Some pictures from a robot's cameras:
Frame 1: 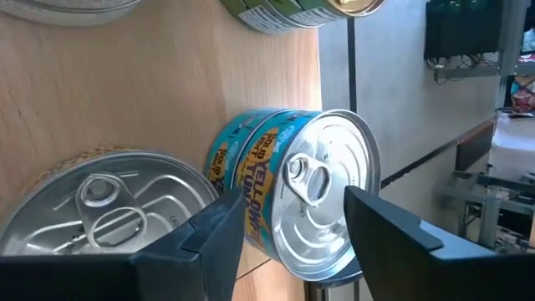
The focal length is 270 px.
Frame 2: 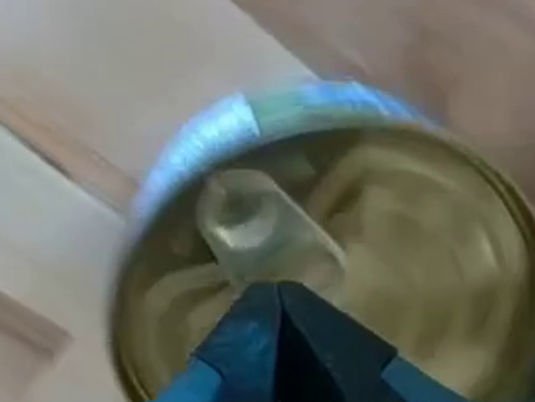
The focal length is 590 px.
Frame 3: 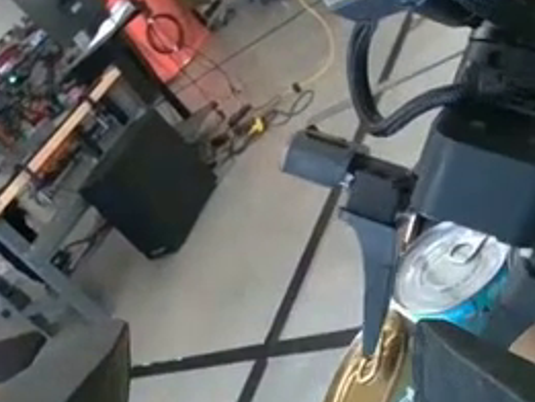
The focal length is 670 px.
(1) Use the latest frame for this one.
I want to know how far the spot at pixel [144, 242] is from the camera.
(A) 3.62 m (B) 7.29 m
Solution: A
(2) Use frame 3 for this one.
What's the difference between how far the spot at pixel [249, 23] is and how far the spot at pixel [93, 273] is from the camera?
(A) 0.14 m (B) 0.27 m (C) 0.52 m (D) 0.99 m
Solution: D
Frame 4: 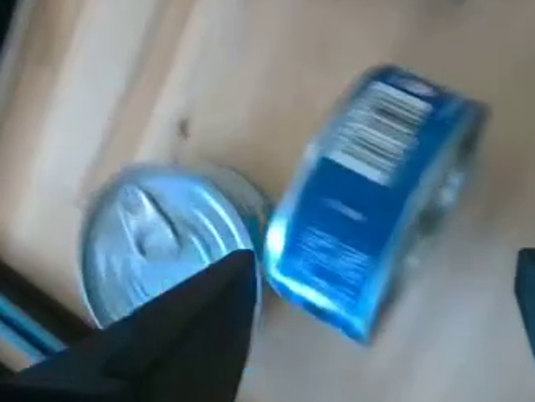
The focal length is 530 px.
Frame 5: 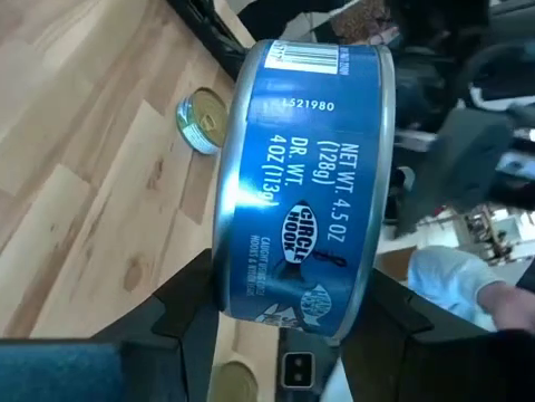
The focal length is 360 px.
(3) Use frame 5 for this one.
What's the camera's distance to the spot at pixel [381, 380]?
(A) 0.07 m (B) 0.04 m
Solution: A
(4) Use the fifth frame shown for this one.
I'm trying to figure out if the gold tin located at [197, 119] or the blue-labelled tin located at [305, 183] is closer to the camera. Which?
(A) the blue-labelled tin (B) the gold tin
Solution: A
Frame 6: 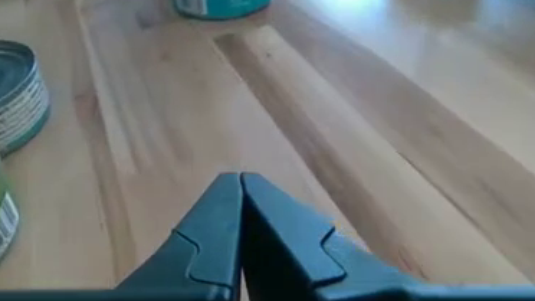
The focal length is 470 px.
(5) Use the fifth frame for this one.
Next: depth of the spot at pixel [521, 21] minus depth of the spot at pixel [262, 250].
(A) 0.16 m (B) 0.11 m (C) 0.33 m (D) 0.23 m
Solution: A
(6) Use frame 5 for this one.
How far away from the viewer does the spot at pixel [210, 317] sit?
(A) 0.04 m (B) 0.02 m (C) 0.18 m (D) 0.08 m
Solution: D
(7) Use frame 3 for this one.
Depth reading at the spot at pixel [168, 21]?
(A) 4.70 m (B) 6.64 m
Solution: A
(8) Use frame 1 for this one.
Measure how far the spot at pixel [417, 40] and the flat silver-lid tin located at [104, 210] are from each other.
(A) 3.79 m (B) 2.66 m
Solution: B
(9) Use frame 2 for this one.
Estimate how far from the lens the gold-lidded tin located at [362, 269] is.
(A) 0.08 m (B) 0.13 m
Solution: B
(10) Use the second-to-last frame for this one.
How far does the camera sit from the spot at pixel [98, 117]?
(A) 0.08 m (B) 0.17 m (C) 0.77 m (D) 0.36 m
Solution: D
